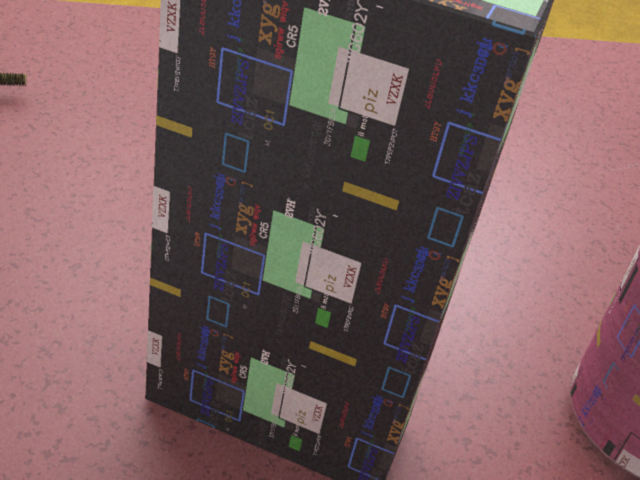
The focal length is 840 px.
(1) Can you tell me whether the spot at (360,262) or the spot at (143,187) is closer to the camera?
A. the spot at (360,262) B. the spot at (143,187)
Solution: A
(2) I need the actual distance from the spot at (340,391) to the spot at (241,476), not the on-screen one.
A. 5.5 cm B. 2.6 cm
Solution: A
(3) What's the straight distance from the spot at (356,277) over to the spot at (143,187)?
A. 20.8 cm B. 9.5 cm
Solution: A
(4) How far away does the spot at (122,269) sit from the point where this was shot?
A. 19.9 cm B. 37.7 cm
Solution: B
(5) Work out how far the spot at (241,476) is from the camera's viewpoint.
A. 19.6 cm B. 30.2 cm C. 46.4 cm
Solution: B
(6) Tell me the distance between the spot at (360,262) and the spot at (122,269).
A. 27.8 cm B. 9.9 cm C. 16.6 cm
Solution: C
